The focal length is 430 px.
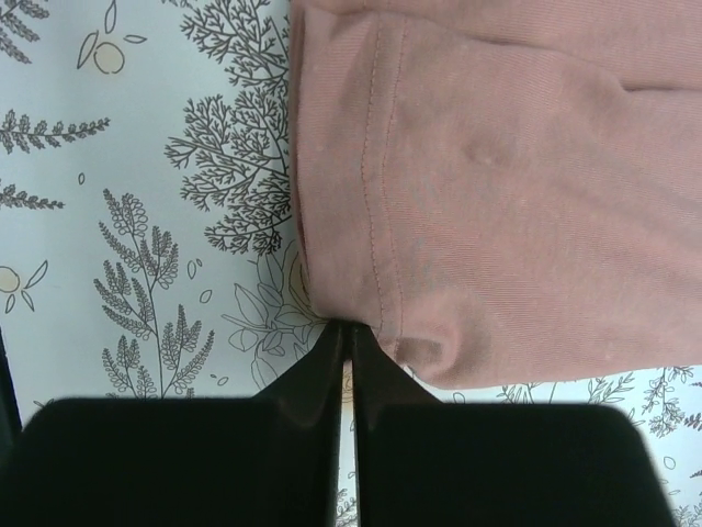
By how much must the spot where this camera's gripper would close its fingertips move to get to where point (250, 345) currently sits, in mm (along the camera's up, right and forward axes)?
(-8, -34, 1)

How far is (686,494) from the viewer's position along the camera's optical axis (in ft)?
0.75

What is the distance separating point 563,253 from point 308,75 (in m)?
0.10

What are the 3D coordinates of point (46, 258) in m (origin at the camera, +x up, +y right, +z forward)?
(0.003, -0.091, 0.128)

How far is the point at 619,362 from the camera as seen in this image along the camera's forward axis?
0.582 ft

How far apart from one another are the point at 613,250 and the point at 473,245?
0.06 m

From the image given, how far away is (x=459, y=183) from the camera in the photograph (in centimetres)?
13.6

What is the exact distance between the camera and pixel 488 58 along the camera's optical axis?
0.12 meters

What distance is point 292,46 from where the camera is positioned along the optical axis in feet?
0.37

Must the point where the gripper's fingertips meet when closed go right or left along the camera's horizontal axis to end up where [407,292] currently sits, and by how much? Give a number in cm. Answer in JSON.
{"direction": "right", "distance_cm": 2.0}

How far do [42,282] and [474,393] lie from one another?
0.522 feet

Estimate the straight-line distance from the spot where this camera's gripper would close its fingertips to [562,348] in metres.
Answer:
0.09

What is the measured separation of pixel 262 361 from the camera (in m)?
0.15

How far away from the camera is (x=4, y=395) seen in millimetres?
144

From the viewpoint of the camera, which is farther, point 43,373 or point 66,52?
point 43,373

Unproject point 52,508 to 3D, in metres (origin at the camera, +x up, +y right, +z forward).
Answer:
(-0.016, -0.020, 0.029)

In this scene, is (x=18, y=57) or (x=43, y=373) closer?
(x=18, y=57)

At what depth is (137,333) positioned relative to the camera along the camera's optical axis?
0.14m

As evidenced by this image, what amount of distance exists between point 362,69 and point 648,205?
0.11 meters

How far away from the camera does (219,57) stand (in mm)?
113

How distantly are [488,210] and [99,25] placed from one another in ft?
0.40

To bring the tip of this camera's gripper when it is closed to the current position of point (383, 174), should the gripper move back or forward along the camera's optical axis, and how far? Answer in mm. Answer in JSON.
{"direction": "back", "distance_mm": 18}

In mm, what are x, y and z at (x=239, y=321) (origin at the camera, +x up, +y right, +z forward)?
(-18, -38, 146)

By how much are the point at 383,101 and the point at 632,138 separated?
83 millimetres
